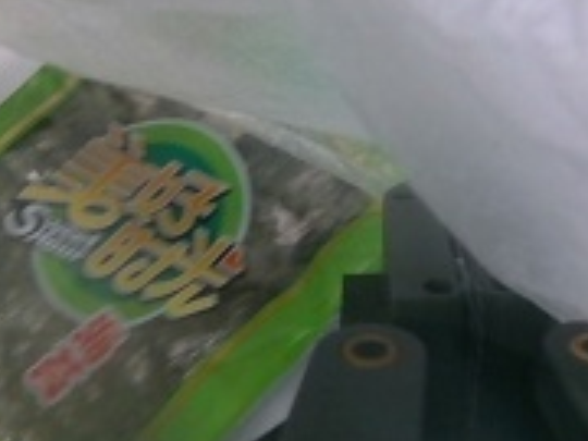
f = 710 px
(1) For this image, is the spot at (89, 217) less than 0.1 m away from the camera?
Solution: no
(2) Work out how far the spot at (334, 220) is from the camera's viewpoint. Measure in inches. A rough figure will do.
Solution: Looks like 6 in.
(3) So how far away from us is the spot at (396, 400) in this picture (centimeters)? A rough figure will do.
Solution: Around 6 cm.
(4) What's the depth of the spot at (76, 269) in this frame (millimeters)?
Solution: Around 165 mm.
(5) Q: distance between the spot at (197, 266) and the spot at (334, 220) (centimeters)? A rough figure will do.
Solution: Roughly 3 cm.
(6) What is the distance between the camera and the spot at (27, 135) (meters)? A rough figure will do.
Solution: I'd estimate 0.19 m.
